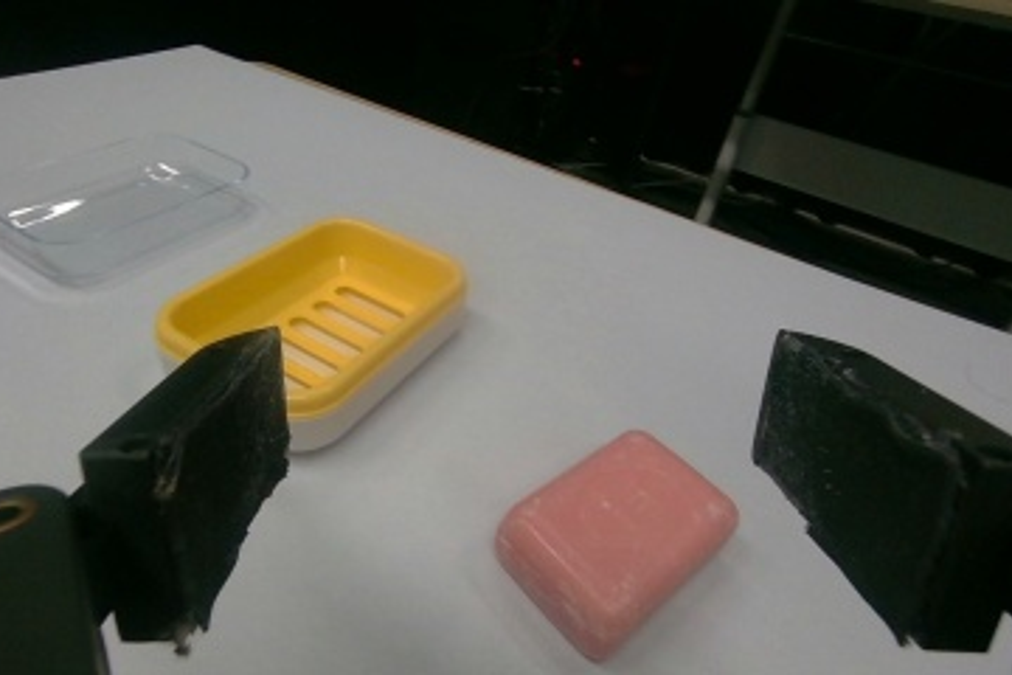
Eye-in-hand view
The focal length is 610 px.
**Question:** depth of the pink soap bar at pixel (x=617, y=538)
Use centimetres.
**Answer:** 20.2 centimetres

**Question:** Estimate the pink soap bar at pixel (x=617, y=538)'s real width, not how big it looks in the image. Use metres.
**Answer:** 0.052 metres

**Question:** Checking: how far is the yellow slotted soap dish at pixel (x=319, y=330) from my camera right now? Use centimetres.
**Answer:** 29.8 centimetres

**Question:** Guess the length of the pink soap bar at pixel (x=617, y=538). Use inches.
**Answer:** 3.0 inches

